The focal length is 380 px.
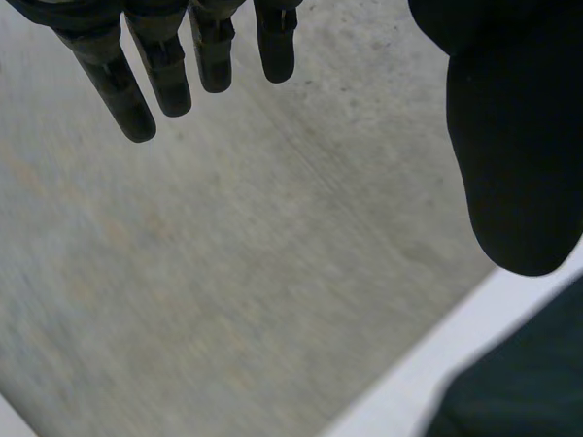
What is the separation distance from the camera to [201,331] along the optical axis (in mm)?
571

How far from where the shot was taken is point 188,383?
564mm

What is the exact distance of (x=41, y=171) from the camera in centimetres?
56.7

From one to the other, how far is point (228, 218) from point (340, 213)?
174 millimetres

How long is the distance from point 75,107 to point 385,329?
23.13 inches

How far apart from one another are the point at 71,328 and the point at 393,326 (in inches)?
19.19

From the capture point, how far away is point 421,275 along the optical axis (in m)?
0.605

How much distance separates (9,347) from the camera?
1.796 feet

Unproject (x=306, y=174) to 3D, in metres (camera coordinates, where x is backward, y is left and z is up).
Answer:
(-0.600, -0.023, 0.069)

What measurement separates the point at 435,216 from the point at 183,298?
41.7cm

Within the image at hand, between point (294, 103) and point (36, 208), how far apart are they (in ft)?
1.389

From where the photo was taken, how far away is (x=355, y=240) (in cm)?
60.0

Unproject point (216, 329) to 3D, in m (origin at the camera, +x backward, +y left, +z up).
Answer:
(-0.573, 0.114, -0.169)

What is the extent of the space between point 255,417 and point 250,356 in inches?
3.59

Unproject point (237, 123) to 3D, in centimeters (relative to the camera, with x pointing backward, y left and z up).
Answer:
(-59.6, 8.4, 14.8)

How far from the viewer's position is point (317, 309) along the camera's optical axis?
58.7 centimetres

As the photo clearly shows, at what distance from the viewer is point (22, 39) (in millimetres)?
577

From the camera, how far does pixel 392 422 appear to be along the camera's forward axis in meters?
0.481
